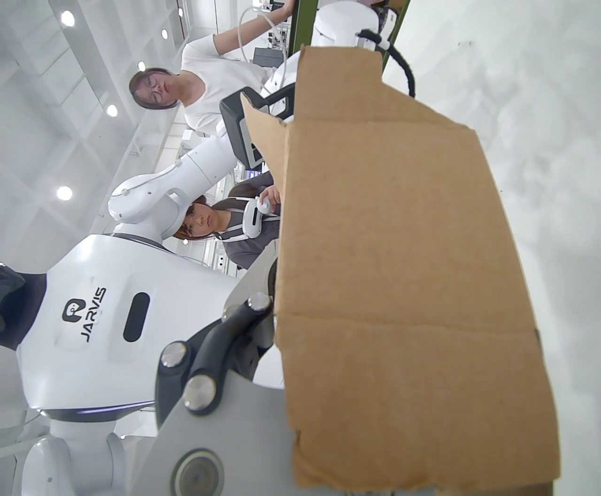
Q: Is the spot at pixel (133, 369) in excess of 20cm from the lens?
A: yes
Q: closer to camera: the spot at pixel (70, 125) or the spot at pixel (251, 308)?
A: the spot at pixel (251, 308)
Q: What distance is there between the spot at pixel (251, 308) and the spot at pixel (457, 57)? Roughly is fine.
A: 41cm
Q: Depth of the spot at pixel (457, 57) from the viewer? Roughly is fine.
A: 28cm
